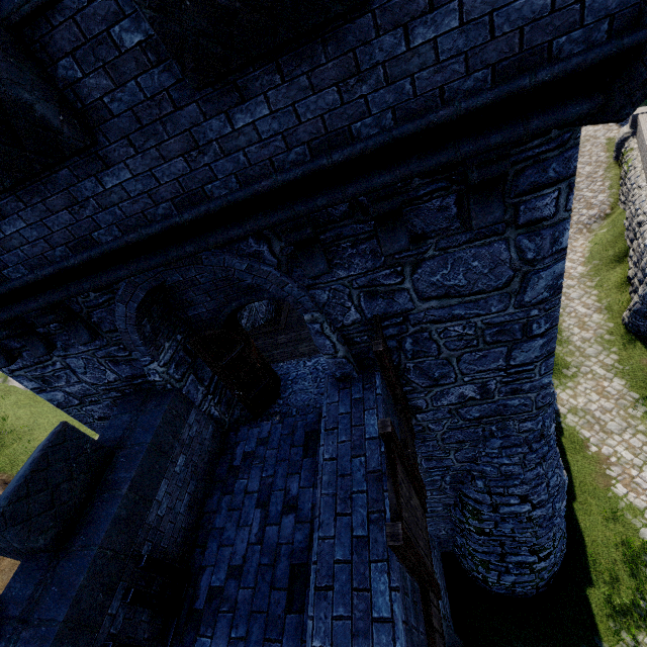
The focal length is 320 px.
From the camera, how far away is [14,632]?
12.0ft

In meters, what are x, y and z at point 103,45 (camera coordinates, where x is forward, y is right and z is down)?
(2.46, -1.67, -2.11)

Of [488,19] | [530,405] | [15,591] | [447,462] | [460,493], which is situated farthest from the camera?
[460,493]

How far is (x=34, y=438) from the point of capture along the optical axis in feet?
76.8

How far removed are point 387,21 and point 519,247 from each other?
8.97 ft

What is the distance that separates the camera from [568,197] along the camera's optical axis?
3.53 metres

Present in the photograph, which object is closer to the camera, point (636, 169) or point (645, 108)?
point (636, 169)

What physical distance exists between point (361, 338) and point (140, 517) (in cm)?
415

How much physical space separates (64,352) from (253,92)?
554 cm

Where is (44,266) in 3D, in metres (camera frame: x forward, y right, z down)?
(3.83, -3.30, -0.68)

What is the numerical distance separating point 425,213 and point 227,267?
250cm

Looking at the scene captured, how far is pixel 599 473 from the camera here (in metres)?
12.2

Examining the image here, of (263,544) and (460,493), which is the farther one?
(460,493)

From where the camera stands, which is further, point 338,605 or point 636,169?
point 636,169

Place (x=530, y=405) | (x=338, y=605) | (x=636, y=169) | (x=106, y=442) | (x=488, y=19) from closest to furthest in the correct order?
(x=488, y=19) < (x=338, y=605) < (x=106, y=442) < (x=530, y=405) < (x=636, y=169)

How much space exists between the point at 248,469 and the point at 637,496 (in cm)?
1390

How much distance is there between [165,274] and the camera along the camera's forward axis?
14.2ft

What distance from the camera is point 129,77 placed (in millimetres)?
2578

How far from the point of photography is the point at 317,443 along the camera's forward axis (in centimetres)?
595

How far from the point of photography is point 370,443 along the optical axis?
4.46m

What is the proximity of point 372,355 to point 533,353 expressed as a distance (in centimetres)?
246

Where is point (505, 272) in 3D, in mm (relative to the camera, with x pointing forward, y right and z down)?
(4086, 2305, -645)

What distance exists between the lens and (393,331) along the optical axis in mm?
4863
